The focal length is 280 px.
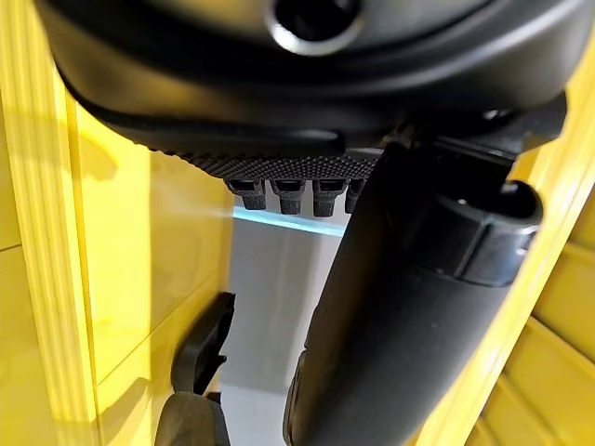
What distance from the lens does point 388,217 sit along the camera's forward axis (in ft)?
0.21

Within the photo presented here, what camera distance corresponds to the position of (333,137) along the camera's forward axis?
6.7cm

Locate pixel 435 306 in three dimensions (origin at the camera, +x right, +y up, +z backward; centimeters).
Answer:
(2.9, -1.7, -6.6)

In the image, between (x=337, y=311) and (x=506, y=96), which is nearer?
(x=506, y=96)

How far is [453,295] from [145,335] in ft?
1.41

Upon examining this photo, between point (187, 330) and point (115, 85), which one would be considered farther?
point (187, 330)

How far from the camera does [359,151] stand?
0.244ft

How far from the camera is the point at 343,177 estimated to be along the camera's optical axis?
9.8cm

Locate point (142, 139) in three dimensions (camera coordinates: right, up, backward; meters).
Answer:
(-0.045, 0.025, -0.076)

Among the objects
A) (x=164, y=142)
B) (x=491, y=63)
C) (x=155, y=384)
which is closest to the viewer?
(x=491, y=63)

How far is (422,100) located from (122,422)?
0.49 m

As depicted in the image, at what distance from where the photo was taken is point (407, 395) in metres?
0.08

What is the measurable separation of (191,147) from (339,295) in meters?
0.06

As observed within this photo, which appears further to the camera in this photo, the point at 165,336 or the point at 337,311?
the point at 165,336

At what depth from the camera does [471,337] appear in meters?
0.07

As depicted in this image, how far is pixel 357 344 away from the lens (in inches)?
3.02

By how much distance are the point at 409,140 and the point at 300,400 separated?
0.09 meters

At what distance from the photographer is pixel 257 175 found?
9.3 centimetres

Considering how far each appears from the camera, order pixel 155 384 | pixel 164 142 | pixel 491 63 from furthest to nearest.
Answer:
1. pixel 155 384
2. pixel 164 142
3. pixel 491 63

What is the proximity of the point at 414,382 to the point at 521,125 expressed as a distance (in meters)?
0.07

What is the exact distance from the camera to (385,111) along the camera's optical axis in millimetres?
60

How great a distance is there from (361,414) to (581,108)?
0.27 metres

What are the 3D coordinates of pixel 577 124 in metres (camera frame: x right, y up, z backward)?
(0.203, 0.084, -0.212)
